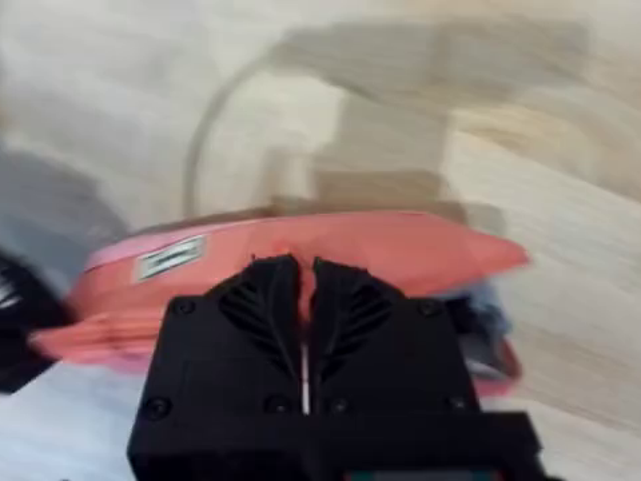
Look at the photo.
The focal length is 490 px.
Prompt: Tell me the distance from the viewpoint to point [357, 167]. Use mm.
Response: Roughly 280mm.

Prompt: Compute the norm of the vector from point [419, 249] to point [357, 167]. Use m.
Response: Roughly 0.086m.

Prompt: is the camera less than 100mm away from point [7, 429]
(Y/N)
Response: N.

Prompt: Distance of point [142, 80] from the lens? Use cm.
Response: Roughly 26.8cm.

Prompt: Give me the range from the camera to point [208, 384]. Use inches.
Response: Roughly 5.4in.

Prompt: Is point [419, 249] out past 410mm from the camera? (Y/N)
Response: N.

